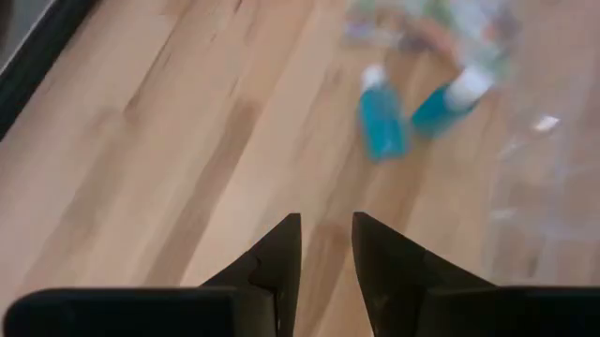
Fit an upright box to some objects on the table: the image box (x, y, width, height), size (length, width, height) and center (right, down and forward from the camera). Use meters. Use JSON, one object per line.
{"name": "blue bottle", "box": [412, 66, 81, 73], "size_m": [0.031, 0.028, 0.089], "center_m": [0.130, -0.052, 0.269]}
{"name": "blue bottle", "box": [359, 65, 50, 96], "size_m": [0.093, 0.041, 0.020], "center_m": [0.079, -0.055, 0.304]}

